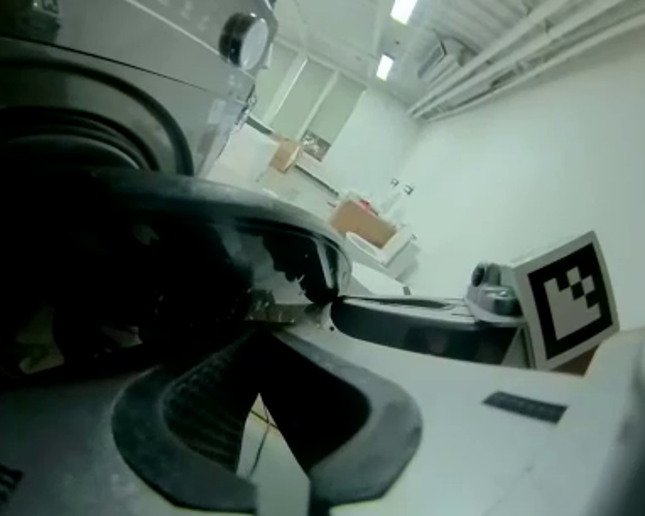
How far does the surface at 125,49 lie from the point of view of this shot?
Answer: 0.10 m
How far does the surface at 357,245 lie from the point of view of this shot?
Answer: 2.37 m
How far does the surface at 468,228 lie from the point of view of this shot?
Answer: 2.02 m
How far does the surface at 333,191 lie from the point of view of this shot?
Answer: 5.31 m
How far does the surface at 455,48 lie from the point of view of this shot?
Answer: 2.29 m
